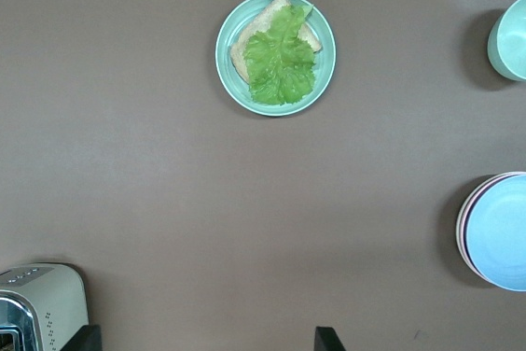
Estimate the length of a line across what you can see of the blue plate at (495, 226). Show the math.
Actual size ≈ 17.2 cm
Opposite edges: (495, 184), (495, 284)
Size in pixels = 284 − 184 = 100 px
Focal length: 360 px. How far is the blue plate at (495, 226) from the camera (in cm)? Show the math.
Depth = focal length × actual size / size in pixels = 360 × 17.2 / 100 = 61.9 cm
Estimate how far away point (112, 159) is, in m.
0.63
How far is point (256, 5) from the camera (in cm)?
59.5
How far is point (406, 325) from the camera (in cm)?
65.4
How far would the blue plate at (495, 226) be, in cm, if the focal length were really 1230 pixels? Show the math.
Depth = focal length × actual size / size in pixels = 1230 × 17.2 / 100 = 211.6 cm
